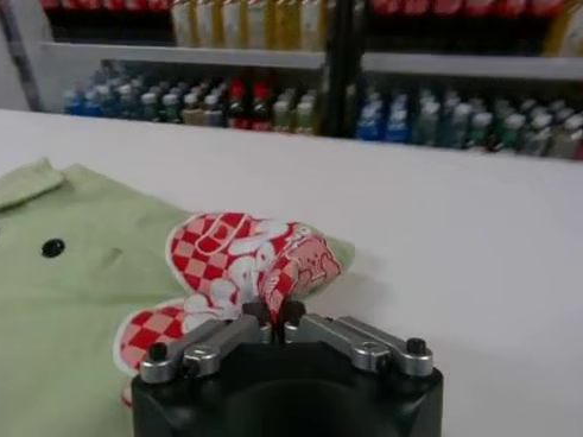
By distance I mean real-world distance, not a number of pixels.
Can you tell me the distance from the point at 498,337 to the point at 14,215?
0.37 m

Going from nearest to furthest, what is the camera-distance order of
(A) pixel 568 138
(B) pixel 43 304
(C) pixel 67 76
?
(B) pixel 43 304
(A) pixel 568 138
(C) pixel 67 76

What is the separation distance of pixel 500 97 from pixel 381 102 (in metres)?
0.35

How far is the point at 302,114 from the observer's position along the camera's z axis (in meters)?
1.18

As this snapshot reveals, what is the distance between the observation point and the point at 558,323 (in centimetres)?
24.4

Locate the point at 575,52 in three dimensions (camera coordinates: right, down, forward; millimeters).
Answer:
(677, -396, 991)

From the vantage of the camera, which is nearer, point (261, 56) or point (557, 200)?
point (557, 200)

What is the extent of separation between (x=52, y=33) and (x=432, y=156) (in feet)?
4.29

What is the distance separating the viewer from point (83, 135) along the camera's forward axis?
16.99 inches

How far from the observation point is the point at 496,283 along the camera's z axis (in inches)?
10.62

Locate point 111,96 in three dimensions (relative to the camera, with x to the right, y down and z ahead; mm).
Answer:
(-591, -398, 1250)

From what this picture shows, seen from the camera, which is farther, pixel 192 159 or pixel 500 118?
pixel 500 118

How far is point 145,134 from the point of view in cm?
43.5

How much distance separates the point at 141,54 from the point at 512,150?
1.08 metres

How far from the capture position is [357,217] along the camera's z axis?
32.2cm

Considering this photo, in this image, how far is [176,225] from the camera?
0.30 m

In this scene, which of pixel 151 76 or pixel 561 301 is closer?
pixel 561 301

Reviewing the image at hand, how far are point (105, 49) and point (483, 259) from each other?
3.990ft

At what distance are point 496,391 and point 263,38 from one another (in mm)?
1079

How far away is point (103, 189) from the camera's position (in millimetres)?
344

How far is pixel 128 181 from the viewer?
35.8 cm

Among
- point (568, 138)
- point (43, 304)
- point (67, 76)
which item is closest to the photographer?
point (43, 304)

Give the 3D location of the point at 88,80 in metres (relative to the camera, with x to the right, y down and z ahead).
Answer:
(-0.747, -0.509, 1.399)
